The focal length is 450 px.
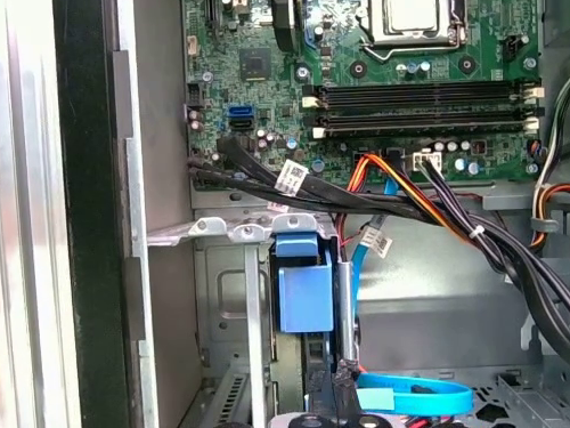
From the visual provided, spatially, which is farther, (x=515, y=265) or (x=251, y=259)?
(x=515, y=265)

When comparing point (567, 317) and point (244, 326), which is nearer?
point (567, 317)

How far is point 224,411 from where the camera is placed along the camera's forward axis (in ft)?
0.900

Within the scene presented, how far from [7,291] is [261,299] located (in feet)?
0.868

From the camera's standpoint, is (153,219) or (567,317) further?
(567,317)

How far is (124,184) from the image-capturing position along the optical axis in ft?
0.553

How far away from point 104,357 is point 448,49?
280mm

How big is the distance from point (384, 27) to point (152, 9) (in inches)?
5.96

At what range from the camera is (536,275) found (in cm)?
23.4

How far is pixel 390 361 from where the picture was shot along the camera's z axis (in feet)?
1.105

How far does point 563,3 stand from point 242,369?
1.103 ft

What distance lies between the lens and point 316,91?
30.4 cm

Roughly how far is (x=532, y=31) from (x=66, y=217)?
0.312 meters

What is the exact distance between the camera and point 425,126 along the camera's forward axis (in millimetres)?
297

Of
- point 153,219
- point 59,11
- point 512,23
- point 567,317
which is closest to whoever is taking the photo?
point 59,11

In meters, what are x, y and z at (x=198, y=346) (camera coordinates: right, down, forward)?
(-0.062, 0.096, 0.331)

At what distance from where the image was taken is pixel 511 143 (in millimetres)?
307

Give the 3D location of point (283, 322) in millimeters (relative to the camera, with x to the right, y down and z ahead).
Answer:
(-1, 43, 180)

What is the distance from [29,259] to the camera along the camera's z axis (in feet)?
1.150

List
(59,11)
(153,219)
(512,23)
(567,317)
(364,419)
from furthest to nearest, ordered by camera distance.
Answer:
(512,23), (567,317), (153,219), (59,11), (364,419)

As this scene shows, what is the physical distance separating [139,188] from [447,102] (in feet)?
0.723

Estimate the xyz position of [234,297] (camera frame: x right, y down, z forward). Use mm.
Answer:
(-37, 62, 338)

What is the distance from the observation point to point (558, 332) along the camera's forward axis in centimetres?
20.9
